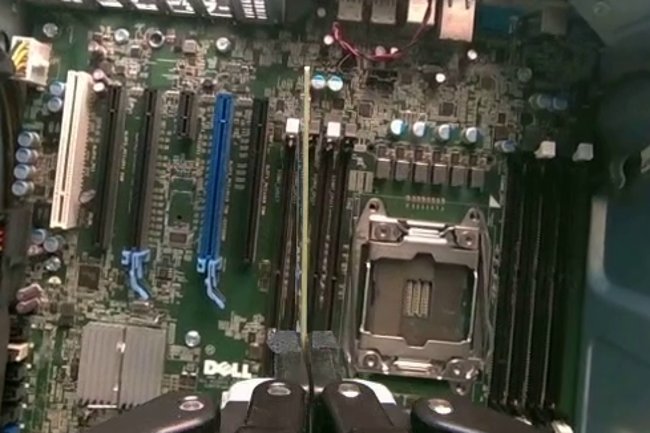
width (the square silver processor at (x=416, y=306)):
8 cm
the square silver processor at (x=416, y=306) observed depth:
29 cm
